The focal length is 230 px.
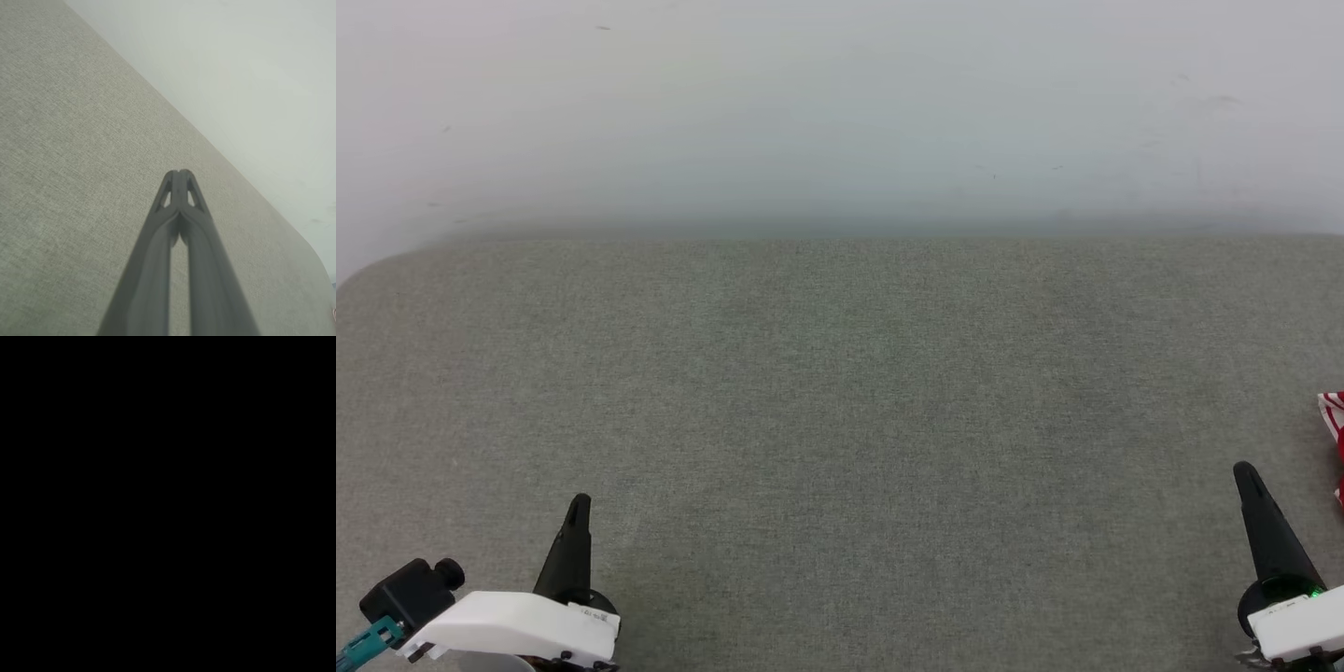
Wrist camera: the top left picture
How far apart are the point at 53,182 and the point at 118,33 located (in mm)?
484

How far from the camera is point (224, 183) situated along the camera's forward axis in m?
0.395

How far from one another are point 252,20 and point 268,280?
20.26 inches

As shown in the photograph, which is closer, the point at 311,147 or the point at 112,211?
the point at 112,211

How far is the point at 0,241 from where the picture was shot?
14.4 cm

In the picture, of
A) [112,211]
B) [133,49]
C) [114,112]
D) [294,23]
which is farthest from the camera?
[133,49]

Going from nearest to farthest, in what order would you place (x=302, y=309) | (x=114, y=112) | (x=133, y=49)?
1. (x=114, y=112)
2. (x=302, y=309)
3. (x=133, y=49)

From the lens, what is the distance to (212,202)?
1.073 ft

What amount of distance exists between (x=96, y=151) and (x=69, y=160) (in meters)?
0.030

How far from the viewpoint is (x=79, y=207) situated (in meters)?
0.187

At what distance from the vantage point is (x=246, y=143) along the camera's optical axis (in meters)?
0.657

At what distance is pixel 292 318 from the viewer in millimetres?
325

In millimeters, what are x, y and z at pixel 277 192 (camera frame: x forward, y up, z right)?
(751, -83, 368)

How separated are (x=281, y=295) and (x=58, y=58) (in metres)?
0.439

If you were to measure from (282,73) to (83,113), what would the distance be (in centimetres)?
49.6

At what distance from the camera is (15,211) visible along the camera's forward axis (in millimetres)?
156

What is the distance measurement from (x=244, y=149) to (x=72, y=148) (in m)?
0.558

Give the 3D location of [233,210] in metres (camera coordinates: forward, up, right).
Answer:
(0.363, -0.068, 0.105)

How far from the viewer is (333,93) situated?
53.4cm

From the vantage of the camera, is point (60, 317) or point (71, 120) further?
point (71, 120)

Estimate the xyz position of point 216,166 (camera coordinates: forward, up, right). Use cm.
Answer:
(41.1, 0.4, 8.7)

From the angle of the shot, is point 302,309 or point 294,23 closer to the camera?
point 302,309

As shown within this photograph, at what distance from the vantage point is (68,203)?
183 mm
